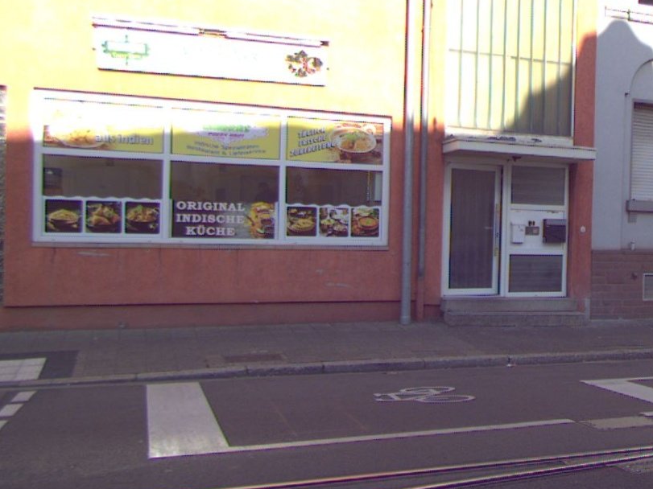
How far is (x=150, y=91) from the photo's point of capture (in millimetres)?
11042

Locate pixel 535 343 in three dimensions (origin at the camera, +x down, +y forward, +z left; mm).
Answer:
(1244, 10091, -2714)

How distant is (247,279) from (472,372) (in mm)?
3985

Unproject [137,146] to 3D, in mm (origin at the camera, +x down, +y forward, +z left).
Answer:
(-1229, 11059, 2384)

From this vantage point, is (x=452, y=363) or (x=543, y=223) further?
(x=543, y=223)

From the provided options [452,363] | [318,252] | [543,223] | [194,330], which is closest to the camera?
[452,363]

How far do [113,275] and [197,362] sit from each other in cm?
252

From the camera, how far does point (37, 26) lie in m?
10.7

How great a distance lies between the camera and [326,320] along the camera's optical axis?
11.3 m

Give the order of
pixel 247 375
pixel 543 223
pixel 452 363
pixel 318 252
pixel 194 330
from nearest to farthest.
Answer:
pixel 247 375 → pixel 452 363 → pixel 194 330 → pixel 318 252 → pixel 543 223

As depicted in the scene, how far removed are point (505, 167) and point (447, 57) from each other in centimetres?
186

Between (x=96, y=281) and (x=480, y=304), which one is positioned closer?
(x=96, y=281)

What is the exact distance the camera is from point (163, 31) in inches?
432

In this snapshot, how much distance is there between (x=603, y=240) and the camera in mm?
12541

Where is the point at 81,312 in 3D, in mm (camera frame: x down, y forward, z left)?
(830, 10996, 3021)

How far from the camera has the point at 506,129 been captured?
39.5 ft

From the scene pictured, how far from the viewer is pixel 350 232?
11.7 metres

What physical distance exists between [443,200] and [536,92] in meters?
2.31

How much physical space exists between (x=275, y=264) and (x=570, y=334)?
13.8 feet

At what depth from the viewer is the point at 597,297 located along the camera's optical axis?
12468 millimetres

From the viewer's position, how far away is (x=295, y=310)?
1152cm

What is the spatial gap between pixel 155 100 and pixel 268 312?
3.09 meters

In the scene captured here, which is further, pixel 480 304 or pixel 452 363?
pixel 480 304
